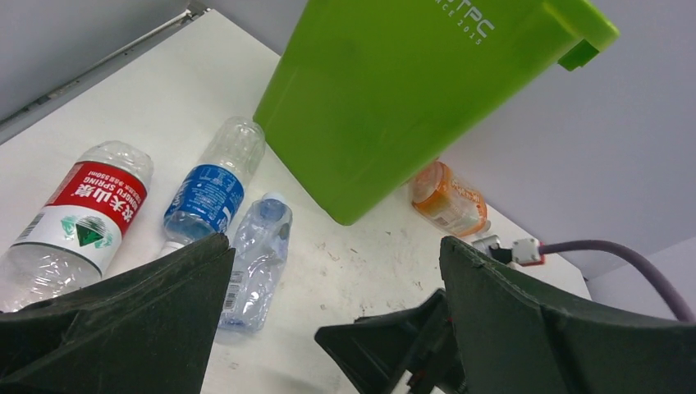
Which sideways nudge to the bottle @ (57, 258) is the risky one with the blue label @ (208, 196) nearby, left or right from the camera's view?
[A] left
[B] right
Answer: B
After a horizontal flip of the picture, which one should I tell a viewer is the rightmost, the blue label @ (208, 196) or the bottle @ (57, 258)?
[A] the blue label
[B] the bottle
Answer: B
